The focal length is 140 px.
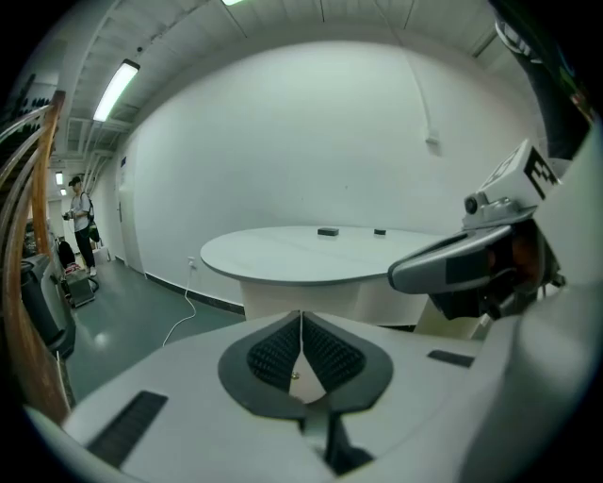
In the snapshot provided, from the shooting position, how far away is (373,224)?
2.429ft

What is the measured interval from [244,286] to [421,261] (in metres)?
0.373

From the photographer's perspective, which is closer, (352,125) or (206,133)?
(352,125)

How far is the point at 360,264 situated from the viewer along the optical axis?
0.247m

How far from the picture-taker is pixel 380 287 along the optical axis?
782mm

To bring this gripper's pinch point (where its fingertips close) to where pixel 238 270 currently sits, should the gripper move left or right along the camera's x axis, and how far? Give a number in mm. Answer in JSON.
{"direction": "left", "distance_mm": 106}

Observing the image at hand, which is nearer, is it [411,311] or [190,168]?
[411,311]

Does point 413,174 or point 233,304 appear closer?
point 413,174

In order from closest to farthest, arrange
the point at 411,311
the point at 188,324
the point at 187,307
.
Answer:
1. the point at 411,311
2. the point at 188,324
3. the point at 187,307

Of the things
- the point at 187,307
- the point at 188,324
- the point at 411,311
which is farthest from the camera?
the point at 187,307

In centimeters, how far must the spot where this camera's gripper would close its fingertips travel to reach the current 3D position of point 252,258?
19.3

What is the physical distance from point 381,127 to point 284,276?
37.04 inches

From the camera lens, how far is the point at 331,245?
0.375 meters

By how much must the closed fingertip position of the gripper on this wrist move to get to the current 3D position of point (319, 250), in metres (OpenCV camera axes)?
(0.038, -0.030, 0.221)

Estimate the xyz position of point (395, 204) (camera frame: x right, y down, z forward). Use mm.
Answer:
(527, -203, 693)

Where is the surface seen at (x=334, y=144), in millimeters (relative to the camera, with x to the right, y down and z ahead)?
(193, -535, 695)

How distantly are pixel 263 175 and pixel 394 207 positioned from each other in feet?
2.586

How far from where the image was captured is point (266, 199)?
0.844 meters

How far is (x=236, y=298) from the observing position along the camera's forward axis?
41.67 inches

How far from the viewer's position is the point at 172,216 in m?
1.067

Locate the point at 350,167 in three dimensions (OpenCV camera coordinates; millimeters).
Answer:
(277, -401, 705)

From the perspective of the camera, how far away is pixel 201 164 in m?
0.901

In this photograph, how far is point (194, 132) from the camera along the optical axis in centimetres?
85.7

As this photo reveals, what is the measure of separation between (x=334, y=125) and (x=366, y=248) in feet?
2.447

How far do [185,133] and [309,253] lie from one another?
5.074 feet

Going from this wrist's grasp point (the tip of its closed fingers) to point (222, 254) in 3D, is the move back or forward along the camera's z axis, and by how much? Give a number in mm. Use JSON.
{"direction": "forward", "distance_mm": 178}

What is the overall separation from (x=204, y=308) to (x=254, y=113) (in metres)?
1.628
